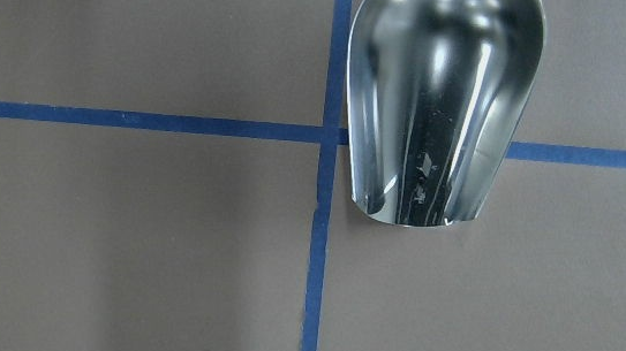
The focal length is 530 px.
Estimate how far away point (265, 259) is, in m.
0.33
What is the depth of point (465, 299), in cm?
31.8
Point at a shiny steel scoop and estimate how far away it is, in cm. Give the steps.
Pixel: (447, 38)
Edge pixels: (349, 51), (525, 102)
Size in pixels = sqrt((525 - 349)^2 + (102 - 51)^2) = 183 px
Actual size: about 9.4 cm
Distance = focal length * actual size / size in pixels = 530 * 9.4 / 183 = 27.2 cm
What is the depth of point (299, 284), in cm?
32.5
